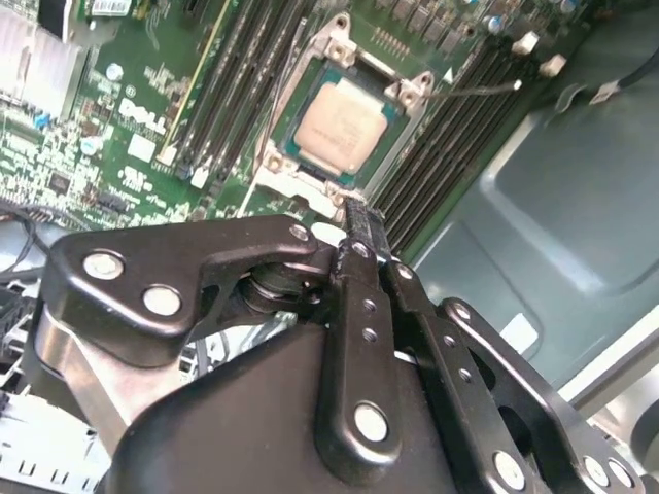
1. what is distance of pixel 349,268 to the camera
0.109 metres.
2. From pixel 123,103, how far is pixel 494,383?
0.233 metres.
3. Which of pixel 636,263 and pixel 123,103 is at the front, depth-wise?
Pixel 636,263.
